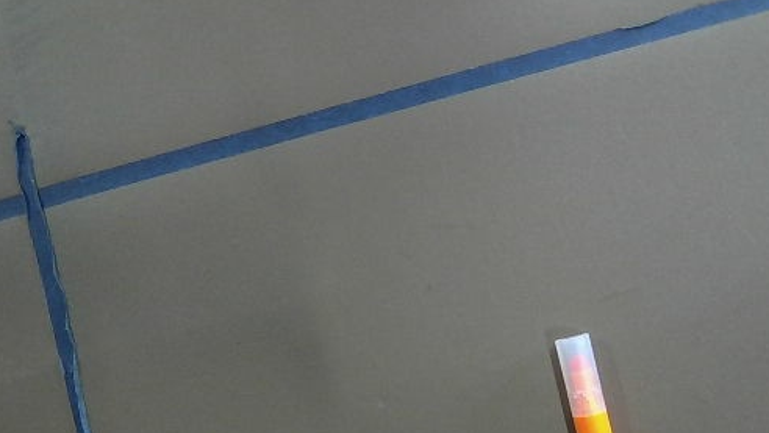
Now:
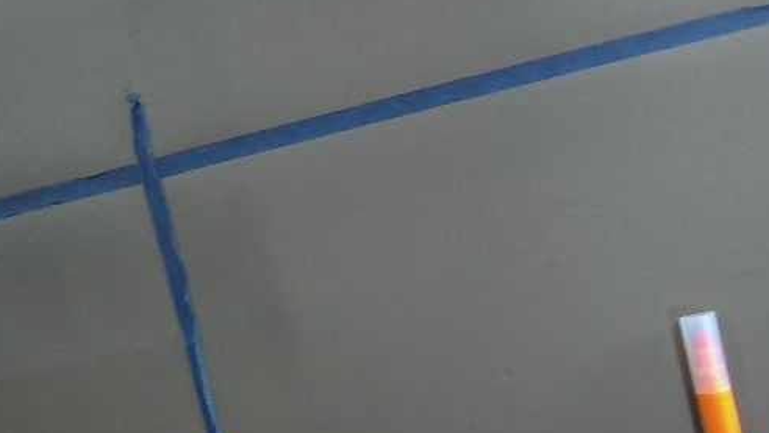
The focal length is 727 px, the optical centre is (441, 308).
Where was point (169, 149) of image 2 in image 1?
[52, 179]
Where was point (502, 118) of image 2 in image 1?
[377, 143]
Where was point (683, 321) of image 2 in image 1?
[559, 343]
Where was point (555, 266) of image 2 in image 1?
[431, 289]
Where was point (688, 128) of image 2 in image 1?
[561, 150]
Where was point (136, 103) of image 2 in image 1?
[21, 136]
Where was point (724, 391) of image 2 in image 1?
[599, 414]
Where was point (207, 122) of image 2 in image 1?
[88, 152]
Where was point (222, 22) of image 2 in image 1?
[105, 55]
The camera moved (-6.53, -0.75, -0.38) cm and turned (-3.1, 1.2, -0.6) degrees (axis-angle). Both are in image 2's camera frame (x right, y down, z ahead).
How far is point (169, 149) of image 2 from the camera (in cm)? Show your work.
Same point in image 1: (52, 179)
Lens distortion: small
Without the rotation = (52, 179) rotated by (3.1, -1.2, 0.6) degrees = (29, 132)
Disparity in x = 29 - 169 = -140 px
Pixels from centre = 29 - 441 = -412 px
Depth = (focal length × move right - pixels from centre × move ahead) / disparity = (727 × (-6.53) - (-412) × (-0.38)) / (-140) = (-4747.31 - 156.56) / (-140) = -4903.87 / (-140) = 35.0 cm
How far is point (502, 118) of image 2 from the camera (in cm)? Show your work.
Same point in image 1: (377, 143)
Lens distortion: small
Without the rotation = (377, 143) rotated by (3.1, -1.2, 0.6) degrees = (363, 100)
Disparity in x = 363 - 502 = -139 px
Pixels from centre = 363 - 441 = -78 px
Depth = (focal length × move right - pixels from centre × move ahead) / disparity = (727 × (-6.53) - (-78) × (-0.38)) / (-139) = (-4747.31 - 29.64) / (-139) = -4776.95 / (-139) = 34.4 cm
